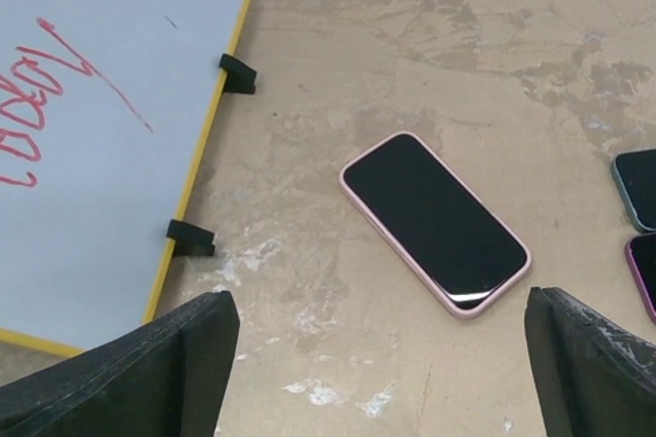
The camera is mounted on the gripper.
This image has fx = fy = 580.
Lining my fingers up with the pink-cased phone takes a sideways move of 0.024m right.
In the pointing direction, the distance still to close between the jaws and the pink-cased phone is 0.199m.
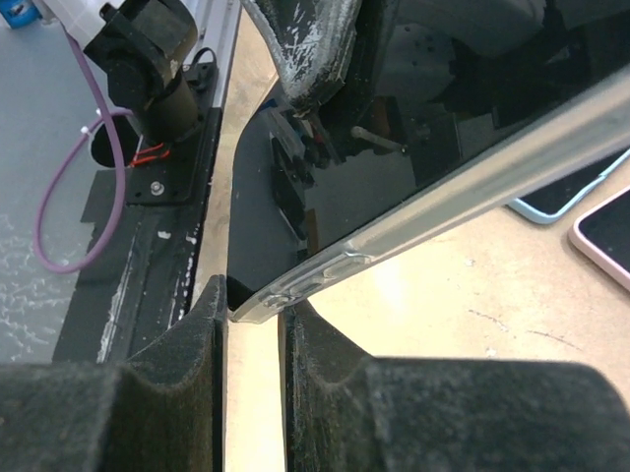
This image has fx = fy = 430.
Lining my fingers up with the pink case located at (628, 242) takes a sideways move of 0.263m right.
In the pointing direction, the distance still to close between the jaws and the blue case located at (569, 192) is 0.155m.
